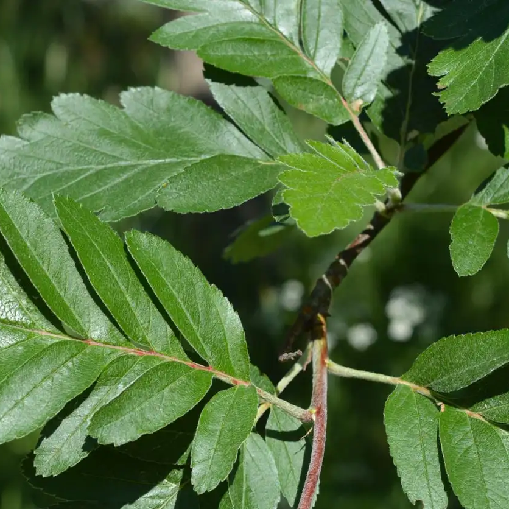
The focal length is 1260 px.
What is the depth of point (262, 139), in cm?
24.2
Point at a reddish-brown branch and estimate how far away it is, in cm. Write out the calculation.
Location: (352, 252)
Opposite edges: (279, 358), (463, 125)
Apparent size = √((463 - 279)² + (358 - 125)²) = 297 px
True size ≈ 5.8 cm
Depth = focal length × true size / apparent size = 1260 × 5.8 / 297 = 24.6 cm
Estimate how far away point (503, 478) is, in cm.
21.3
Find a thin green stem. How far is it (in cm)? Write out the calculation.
Location: (374, 377)
Opposite edges: (328, 366), (431, 391)
Apparent size = √((431 - 328)² + (391 - 366)²) = 106 px
True size ≈ 1.9 cm
Depth = focal length × true size / apparent size = 1260 × 1.9 / 106 = 22.6 cm
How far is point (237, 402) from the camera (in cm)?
21.2
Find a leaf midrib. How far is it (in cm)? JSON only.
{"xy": [31, 330], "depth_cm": 21.6}
